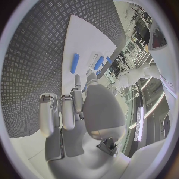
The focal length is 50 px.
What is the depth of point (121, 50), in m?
0.484
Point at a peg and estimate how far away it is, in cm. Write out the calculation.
Location: (74, 62)
Edges: (72, 73), (77, 53)
Apparent size = √((77 − 72)² + (73 − 53)²) = 21 px
Actual size ≈ 5.1 cm
Depth = focal length × actual size / apparent size = 50 × 5.1 / 21 = 12.1 cm
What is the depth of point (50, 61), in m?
0.085
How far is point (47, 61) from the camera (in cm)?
7.9
